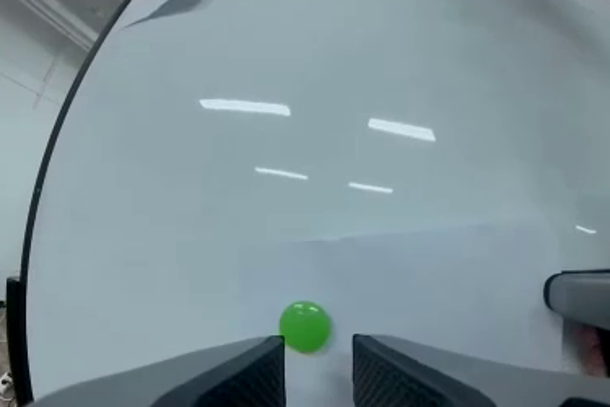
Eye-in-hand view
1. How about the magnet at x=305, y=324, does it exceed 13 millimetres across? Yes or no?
yes
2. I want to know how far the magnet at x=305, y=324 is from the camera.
13.7 centimetres
